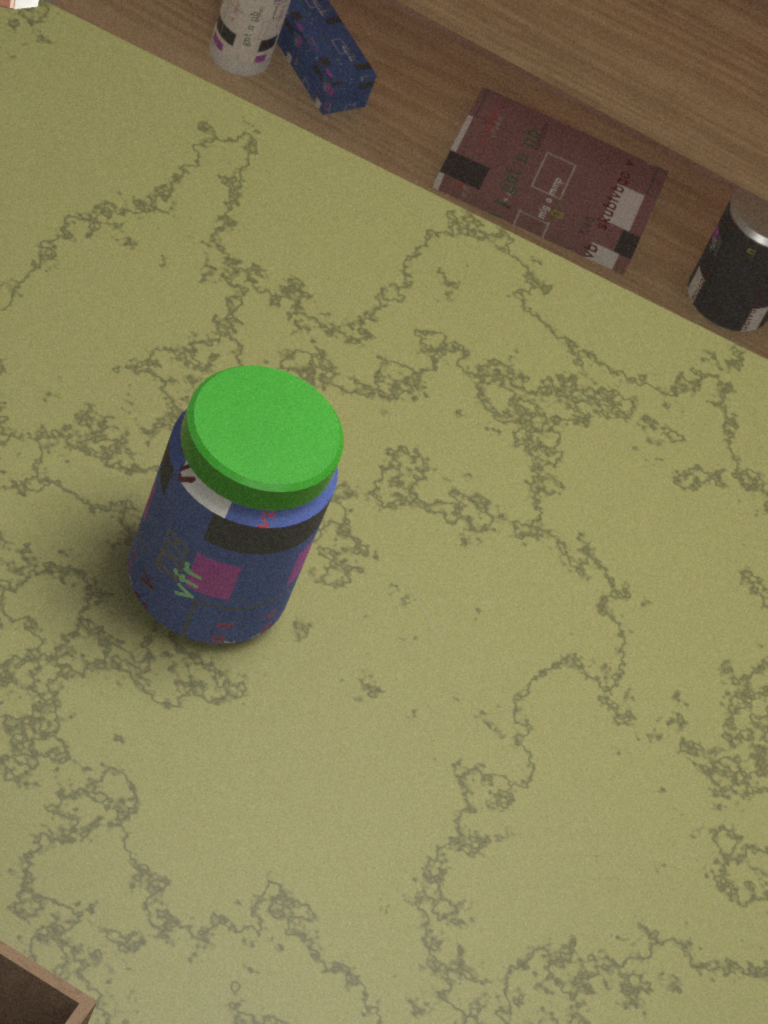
Tell me how far into the scene the point at (371, 957) sits, measured from the camera. I need it in centimeters. Reply in plain English. Approximately 114.2 centimetres.
Is it more than 200 centimetres from the camera to the jar at (236, 504)? No.
I want the one farther from the camera, the point at (625, 118) or the point at (466, 872). Reply in plain English. That would be the point at (625, 118).
Give me the range from the camera to the point at (212, 486). I need it in centimeters. Reply in plain English. About 113.9 centimetres from the camera.
The point at (195, 527) is how far from the camera? I need it in centimeters. Reply in plain English. Close to 115.4 centimetres.
Q: distance between the point at (212, 486) and the jar at (236, 504)? I need it in centimeters. Reply in plain English. The distance is about 1.1 centimetres.
Guess how far the point at (343, 731) is from the lens. I need it in centimeters. Reply in plain English. Roughly 120.0 centimetres.
At what distance from the camera does the point at (192, 673) appear? I need it in centimeters. Reply in plain English. Somewhere near 119.7 centimetres.
